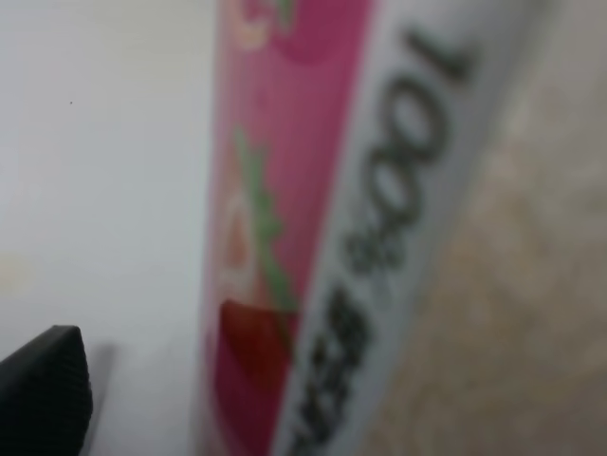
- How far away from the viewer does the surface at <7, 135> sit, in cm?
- roughly 20.6 centimetres
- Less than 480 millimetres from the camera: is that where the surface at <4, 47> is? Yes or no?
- yes
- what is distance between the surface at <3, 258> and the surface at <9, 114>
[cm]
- roughly 7.6 centimetres
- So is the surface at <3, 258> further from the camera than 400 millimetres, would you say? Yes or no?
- no
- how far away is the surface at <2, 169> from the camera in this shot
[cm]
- roughly 19.2 centimetres
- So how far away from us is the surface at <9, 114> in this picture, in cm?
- roughly 21.5 centimetres
